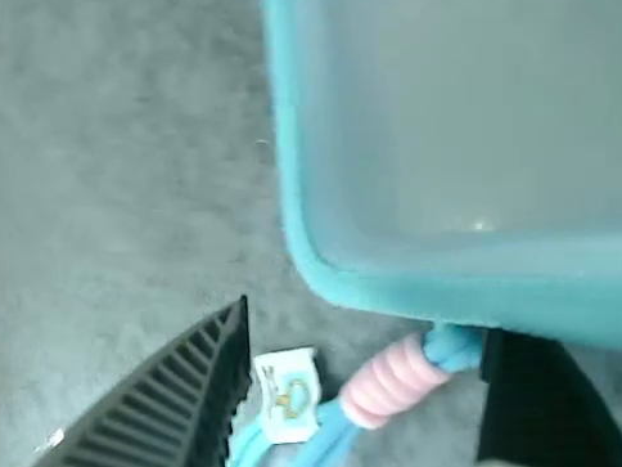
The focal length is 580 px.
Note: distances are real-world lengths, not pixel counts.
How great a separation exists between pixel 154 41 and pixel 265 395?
5.58 inches

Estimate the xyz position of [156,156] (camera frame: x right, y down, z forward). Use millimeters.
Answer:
(-62, -31, 232)

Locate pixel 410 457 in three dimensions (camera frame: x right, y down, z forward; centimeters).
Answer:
(2.7, 6.0, 15.7)

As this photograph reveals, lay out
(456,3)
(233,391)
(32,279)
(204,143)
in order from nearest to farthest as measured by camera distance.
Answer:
(233,391), (456,3), (204,143), (32,279)

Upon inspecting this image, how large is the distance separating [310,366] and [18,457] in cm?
28.1

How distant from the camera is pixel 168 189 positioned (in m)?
0.23

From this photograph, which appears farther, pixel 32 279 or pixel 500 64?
pixel 32 279

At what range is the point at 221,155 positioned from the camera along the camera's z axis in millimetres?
202

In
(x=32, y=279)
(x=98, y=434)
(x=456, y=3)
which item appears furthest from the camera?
(x=32, y=279)

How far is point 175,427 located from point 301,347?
0.09 m

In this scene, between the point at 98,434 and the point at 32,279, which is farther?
the point at 32,279

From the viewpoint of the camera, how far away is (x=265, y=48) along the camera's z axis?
0.18 m

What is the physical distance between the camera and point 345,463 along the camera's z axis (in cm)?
17.1

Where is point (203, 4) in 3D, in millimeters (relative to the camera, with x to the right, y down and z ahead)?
(-38, -80, 203)

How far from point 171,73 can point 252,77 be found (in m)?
0.05

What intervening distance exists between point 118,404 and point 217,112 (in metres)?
0.13

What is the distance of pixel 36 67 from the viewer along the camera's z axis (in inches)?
11.77

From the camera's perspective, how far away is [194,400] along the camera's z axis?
0.316ft

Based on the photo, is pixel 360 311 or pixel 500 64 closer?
pixel 500 64

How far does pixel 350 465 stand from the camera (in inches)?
6.72

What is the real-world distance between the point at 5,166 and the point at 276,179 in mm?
232

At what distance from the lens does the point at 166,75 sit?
223 mm

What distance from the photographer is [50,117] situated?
294mm
